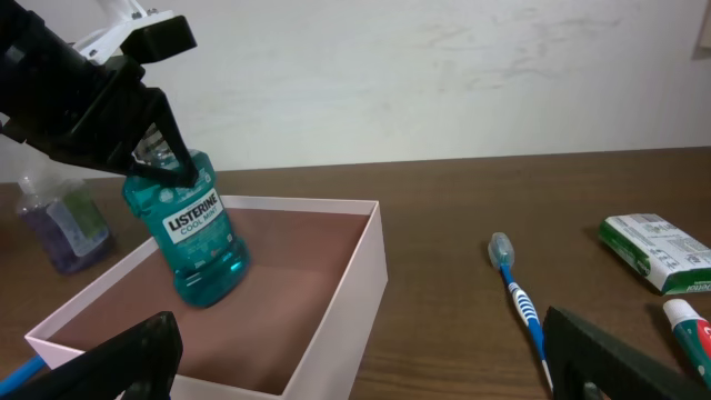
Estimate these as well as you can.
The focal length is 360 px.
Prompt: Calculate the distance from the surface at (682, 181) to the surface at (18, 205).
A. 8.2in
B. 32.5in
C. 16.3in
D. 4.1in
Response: B. 32.5in

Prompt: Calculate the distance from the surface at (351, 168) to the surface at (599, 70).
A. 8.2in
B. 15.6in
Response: B. 15.6in

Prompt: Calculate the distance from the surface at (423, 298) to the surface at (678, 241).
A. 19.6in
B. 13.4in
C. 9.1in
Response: C. 9.1in

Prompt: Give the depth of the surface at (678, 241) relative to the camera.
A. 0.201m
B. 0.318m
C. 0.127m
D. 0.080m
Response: B. 0.318m

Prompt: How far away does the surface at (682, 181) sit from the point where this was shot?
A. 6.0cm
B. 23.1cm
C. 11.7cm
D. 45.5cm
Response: D. 45.5cm

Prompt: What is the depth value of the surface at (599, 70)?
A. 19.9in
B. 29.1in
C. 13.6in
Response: A. 19.9in

